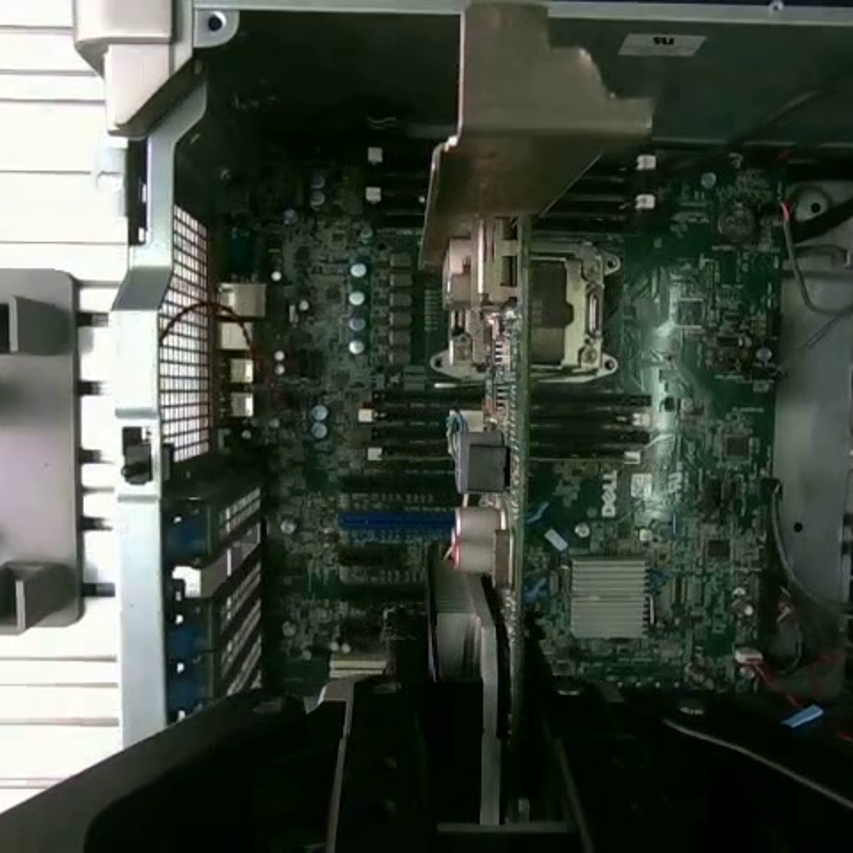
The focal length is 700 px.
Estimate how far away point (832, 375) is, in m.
0.402
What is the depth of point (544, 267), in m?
0.381
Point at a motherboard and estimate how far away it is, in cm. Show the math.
Position in the image: (350, 386)
Edge pixels: (224, 430), (772, 430)
Span in the image = 772 - 224 = 548 px
Actual span: about 30.4 cm
Depth = focal length * actual span / span in the image = 700 * 30.4 / 548 = 38.8 cm
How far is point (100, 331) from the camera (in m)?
0.403
